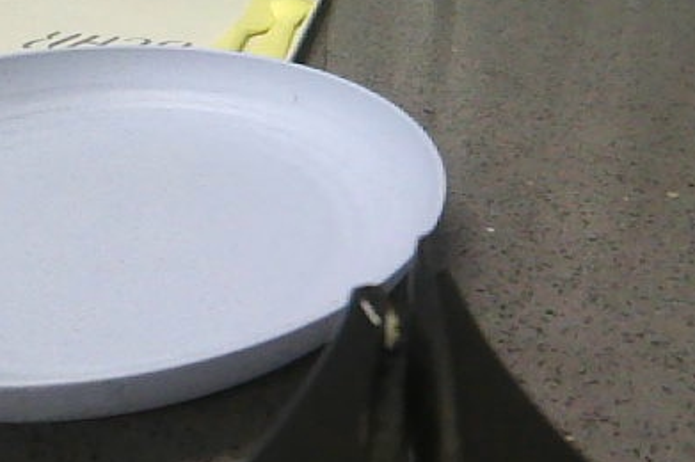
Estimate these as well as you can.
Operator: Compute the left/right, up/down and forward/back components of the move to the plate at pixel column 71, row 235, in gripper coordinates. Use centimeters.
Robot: Left 11.4 cm, down 7.6 cm, forward 17.0 cm
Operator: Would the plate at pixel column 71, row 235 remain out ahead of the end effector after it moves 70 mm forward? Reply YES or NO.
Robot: YES
